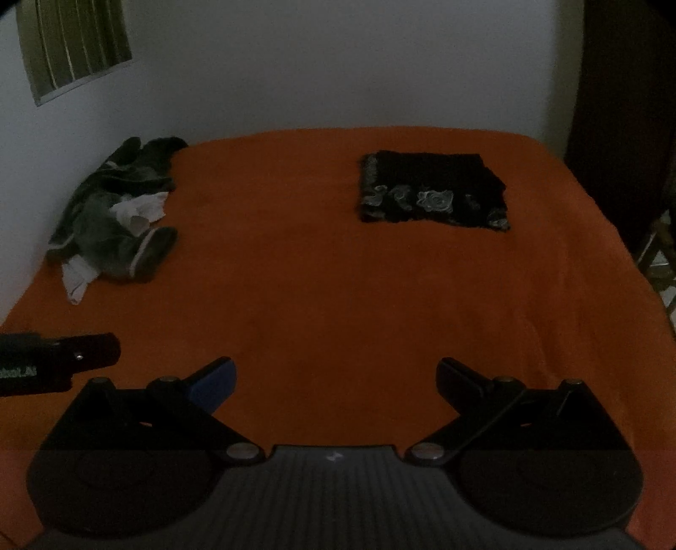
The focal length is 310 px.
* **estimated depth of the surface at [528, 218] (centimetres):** 58.0
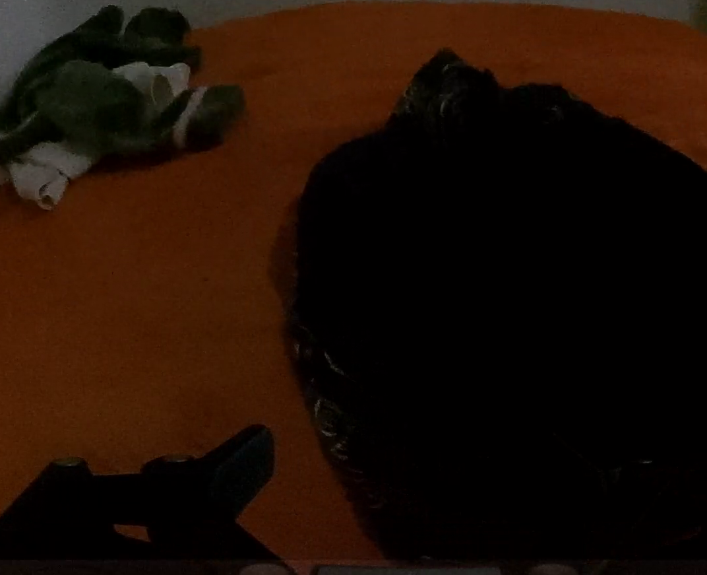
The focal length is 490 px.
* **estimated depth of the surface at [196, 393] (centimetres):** 28.3
